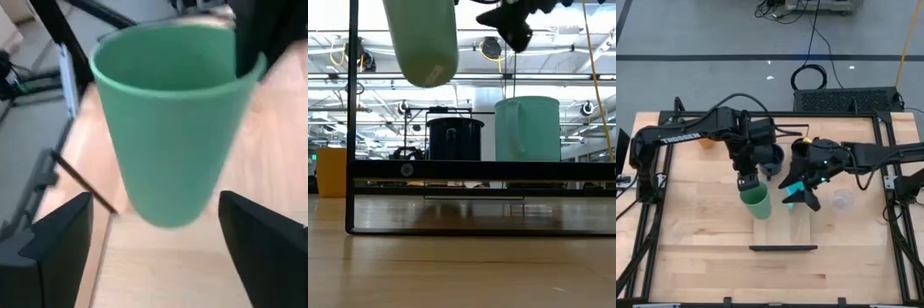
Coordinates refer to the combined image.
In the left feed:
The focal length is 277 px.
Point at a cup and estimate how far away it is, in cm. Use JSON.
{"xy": [169, 120], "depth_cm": 11.9}
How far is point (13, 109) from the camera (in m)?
2.556
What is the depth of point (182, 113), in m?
0.116
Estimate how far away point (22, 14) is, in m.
3.477
